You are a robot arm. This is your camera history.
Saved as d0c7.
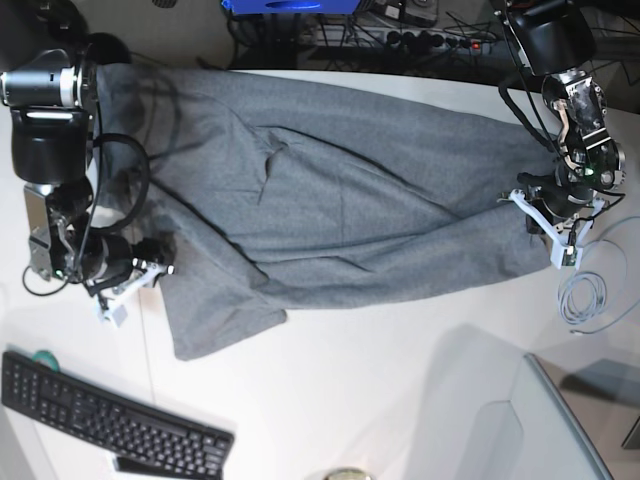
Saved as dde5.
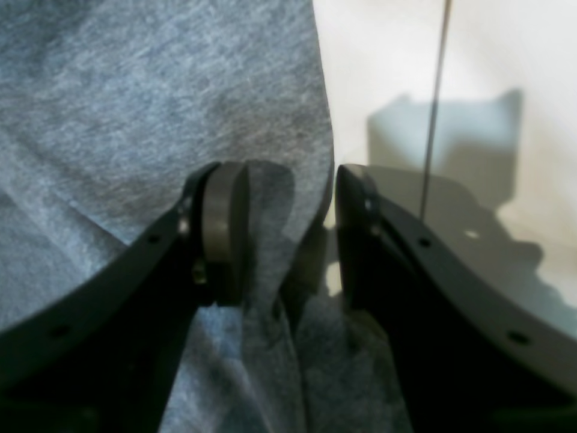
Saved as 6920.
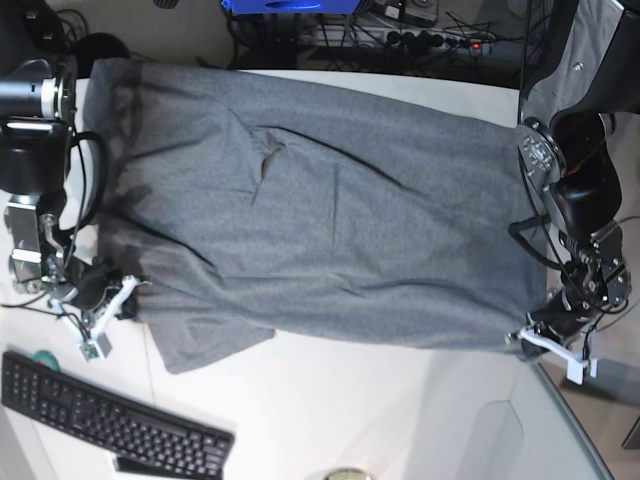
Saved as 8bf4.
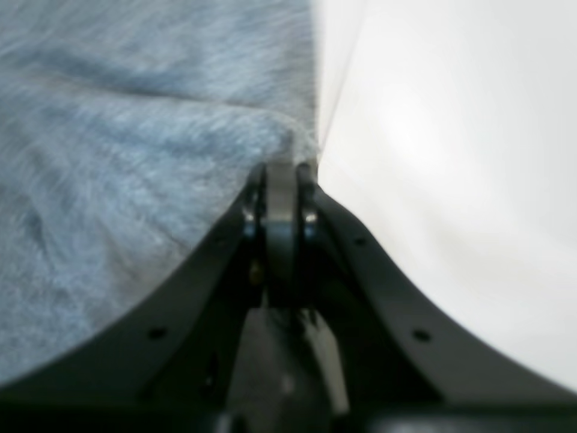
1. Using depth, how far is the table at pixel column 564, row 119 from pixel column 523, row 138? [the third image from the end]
Around 0.9 cm, point to point.
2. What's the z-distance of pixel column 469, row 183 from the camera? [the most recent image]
Somewhere near 15.4 cm.
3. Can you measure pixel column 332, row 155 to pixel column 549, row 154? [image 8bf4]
The distance is about 10.0 cm.
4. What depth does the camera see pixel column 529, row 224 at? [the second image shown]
I'd estimate 8.9 cm.
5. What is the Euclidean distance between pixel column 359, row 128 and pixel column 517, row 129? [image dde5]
I'd say 4.0 cm.
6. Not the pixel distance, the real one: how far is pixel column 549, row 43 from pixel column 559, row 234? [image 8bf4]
approx 8.9 cm
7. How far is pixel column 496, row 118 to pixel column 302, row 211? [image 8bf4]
Somewhere around 11.9 cm.
